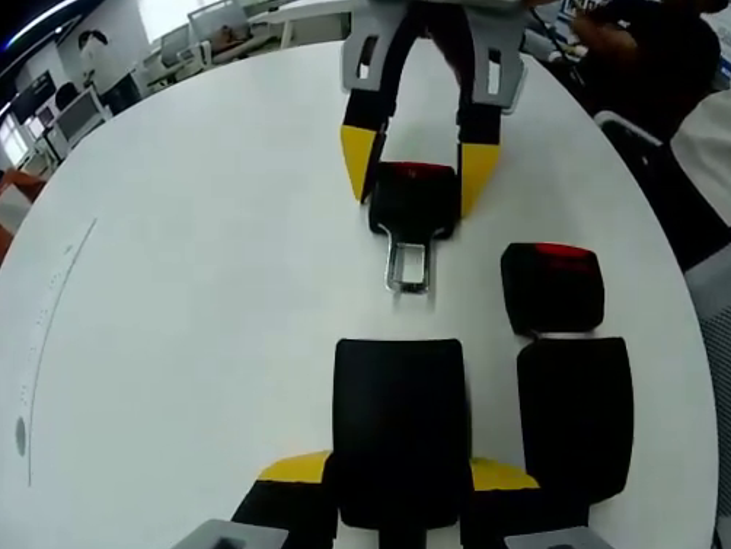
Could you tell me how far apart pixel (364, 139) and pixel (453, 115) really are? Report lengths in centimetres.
Looks like 13.8 cm.

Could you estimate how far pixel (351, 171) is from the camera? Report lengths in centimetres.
Its depth is about 17.3 cm.

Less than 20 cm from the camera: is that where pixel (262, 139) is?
No

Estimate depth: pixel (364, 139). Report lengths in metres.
Around 0.161 m.

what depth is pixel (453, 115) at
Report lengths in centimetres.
24.9 cm.

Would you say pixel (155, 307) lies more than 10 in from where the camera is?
No

